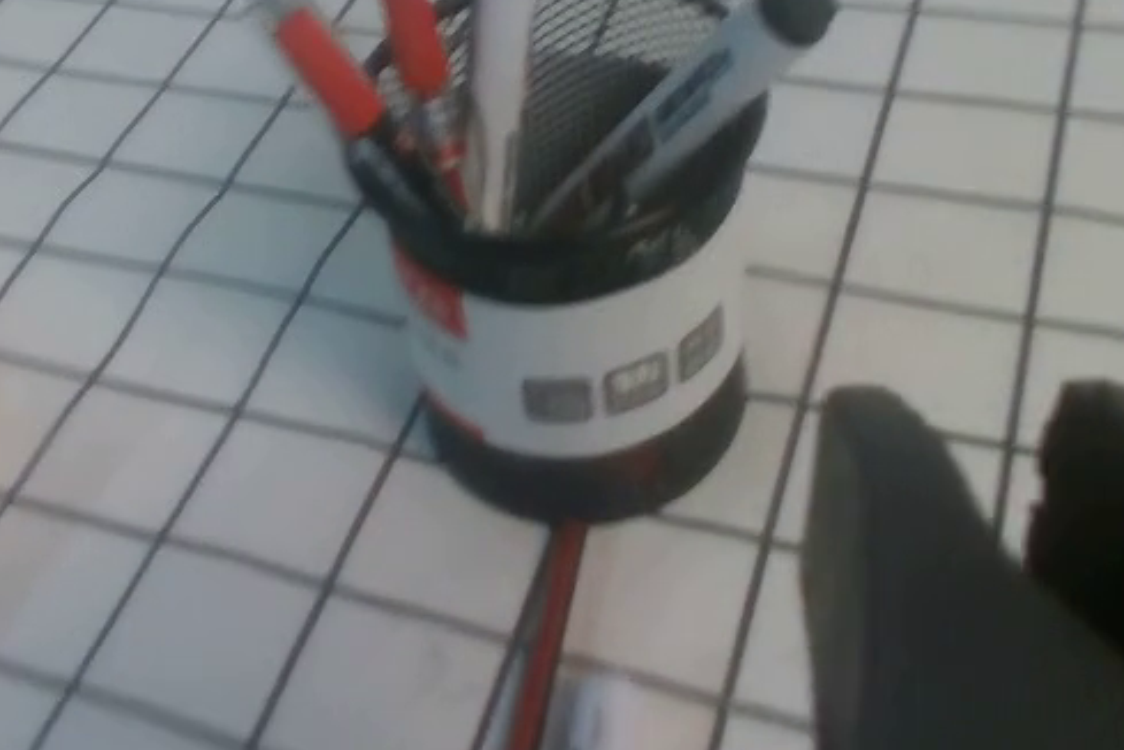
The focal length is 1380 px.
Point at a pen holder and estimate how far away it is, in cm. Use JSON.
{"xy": [580, 364], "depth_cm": 30.1}
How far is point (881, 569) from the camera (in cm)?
8.5
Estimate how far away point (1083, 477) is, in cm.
10.9
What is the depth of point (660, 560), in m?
0.33
